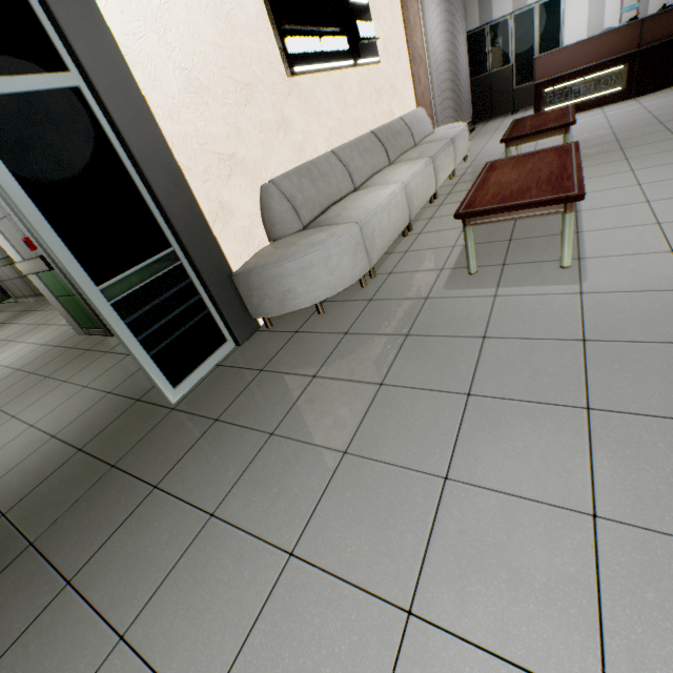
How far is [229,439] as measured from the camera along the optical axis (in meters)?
2.04

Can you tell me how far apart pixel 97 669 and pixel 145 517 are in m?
0.59

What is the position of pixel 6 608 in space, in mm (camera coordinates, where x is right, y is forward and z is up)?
(-1529, 1561, -1261)

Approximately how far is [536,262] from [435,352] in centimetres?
127

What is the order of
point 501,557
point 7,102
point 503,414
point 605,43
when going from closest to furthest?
1. point 501,557
2. point 503,414
3. point 7,102
4. point 605,43

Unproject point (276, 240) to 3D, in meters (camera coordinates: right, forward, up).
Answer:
(-0.57, 3.19, 0.91)

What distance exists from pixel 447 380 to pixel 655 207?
2.53 metres

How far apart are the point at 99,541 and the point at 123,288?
4.87 ft

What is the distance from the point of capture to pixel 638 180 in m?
3.29

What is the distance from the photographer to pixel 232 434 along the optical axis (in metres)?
2.07

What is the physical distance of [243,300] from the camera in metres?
2.95

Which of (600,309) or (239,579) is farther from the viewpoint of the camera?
(600,309)

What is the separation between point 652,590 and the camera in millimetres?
964

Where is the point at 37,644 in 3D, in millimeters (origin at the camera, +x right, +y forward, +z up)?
(-1228, 1381, -1262)

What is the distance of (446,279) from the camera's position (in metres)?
2.85

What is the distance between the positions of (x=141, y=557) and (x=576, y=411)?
209 centimetres

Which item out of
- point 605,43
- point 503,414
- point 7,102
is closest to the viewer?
point 503,414

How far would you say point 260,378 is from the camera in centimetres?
249

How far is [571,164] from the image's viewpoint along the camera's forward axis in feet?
8.64

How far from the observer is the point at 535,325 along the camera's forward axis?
2.03m

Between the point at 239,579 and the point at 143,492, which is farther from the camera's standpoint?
the point at 143,492

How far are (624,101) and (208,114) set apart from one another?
8050mm
